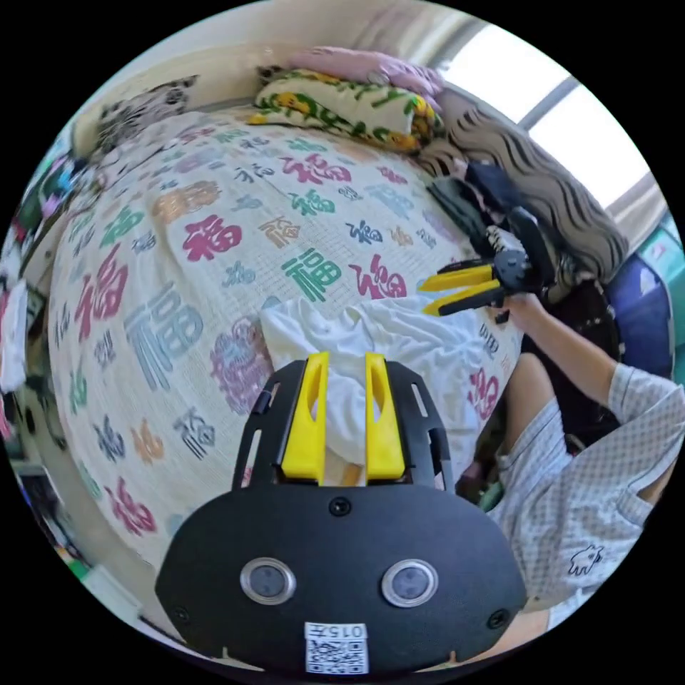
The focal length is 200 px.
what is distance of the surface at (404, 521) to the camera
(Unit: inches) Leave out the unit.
1.6
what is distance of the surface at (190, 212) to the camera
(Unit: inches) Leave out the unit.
14.0
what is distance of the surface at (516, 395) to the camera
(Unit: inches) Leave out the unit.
21.6
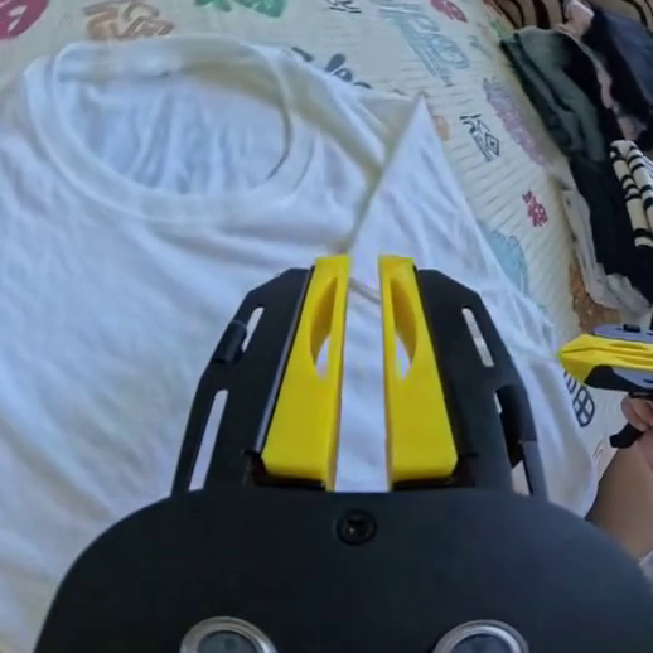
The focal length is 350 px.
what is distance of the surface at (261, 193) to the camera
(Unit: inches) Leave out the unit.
10.1
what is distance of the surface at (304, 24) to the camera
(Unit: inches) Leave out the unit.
12.1
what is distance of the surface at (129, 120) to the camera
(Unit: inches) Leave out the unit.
8.6
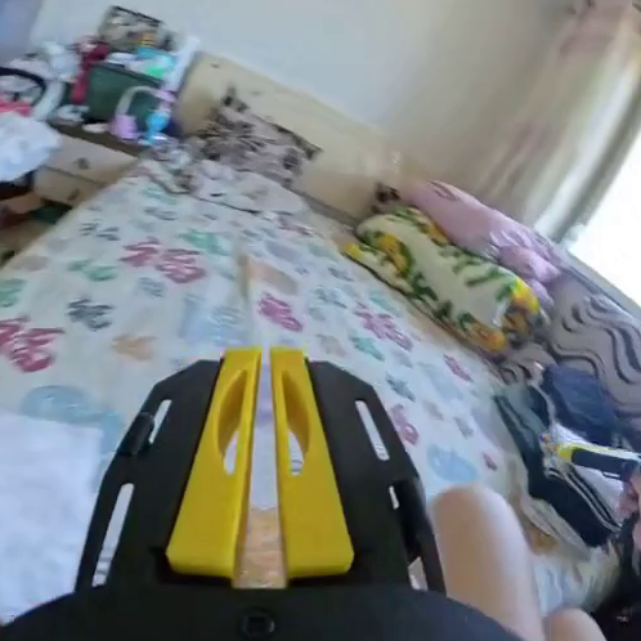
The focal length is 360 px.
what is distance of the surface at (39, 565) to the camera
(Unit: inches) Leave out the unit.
10.5
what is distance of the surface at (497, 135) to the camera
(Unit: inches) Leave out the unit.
87.3
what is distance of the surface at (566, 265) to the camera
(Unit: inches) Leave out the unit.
66.8
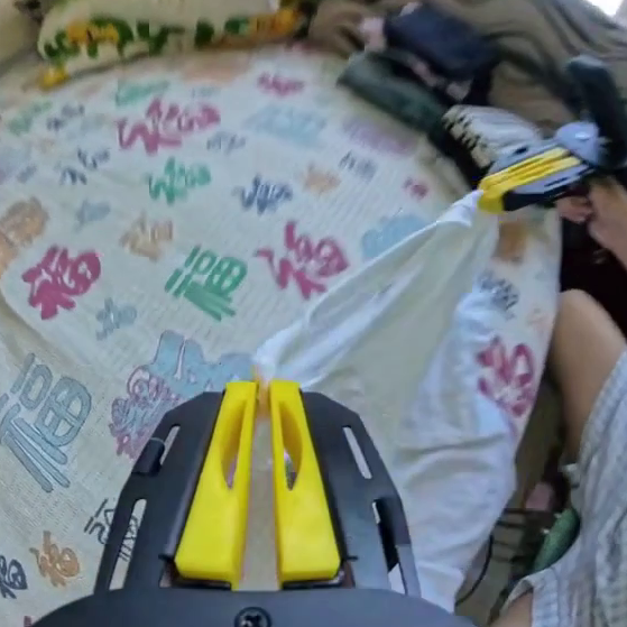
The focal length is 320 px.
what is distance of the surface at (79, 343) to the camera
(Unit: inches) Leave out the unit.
15.4
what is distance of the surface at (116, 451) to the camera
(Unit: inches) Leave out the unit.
13.4
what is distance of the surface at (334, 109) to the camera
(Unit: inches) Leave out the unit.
30.9
